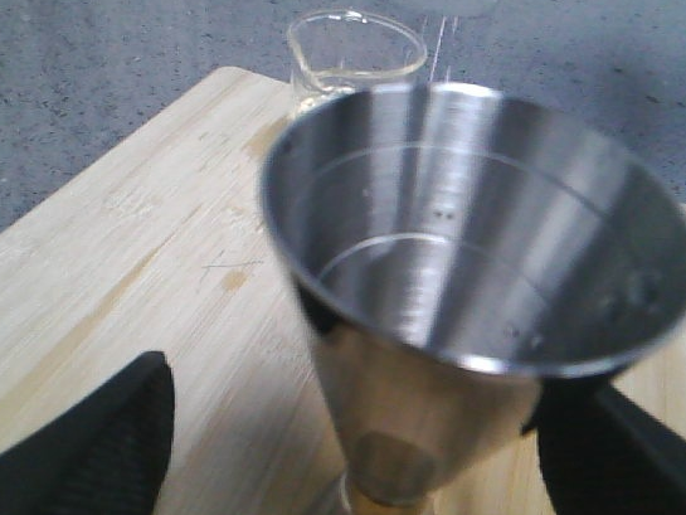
> For pixel (442, 330) and pixel (451, 73), whose distance to the camera is larger?
pixel (451, 73)
> For pixel (429, 280) and pixel (20, 4), whose distance to the camera is larger?
pixel (20, 4)
> For pixel (271, 306) and pixel (385, 252), whose distance to the camera is larger?
pixel (271, 306)
> Depth of pixel (442, 10) from the viewer, in millimeters? Roughly is fine. Number only.
457
> So how far is pixel (442, 330) from pixel (442, 10), in millimeters? Roughly is fine. Number only.
406
> how far between pixel (385, 252) and pixel (271, 306)
Measure in millimeters. Roughly is fine. Number only.
112
> How far apart, point to point, are pixel (20, 4) and pixel (429, 280), in millimeters? Roughly is fine. Number only.
382
